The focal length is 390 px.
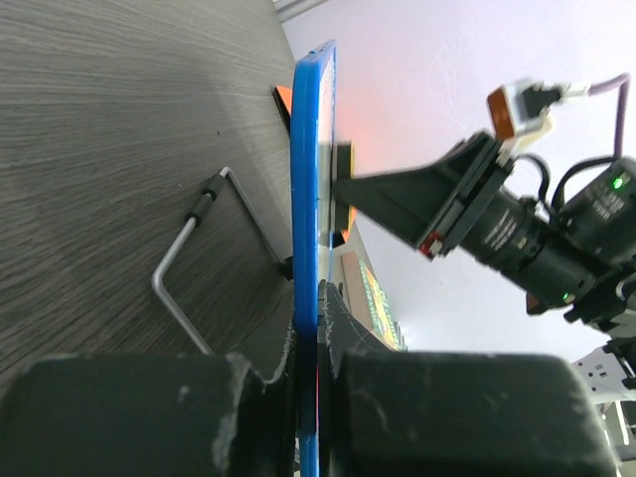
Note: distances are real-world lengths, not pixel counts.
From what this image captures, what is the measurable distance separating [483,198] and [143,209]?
227mm

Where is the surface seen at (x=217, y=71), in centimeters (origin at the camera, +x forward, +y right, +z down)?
(36.4, -9.5, -15.9)

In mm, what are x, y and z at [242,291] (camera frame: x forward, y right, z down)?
(279, -54, 36)

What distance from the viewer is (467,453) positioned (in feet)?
0.10

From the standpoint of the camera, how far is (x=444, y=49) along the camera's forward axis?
0.76 m

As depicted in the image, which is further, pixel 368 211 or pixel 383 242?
pixel 383 242

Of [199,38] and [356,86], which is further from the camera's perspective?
[356,86]

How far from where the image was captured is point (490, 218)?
0.959ft

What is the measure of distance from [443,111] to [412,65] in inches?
4.42

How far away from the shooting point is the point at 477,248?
0.30 m

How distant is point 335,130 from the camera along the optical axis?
0.84 metres

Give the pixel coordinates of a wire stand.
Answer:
(175, 248)

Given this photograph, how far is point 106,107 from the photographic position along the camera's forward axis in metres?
0.20

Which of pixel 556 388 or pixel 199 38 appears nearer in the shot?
pixel 556 388

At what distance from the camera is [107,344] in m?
0.16

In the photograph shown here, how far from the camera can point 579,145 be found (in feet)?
2.48

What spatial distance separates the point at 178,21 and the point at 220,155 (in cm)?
11.6

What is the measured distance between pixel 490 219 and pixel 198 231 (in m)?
0.21
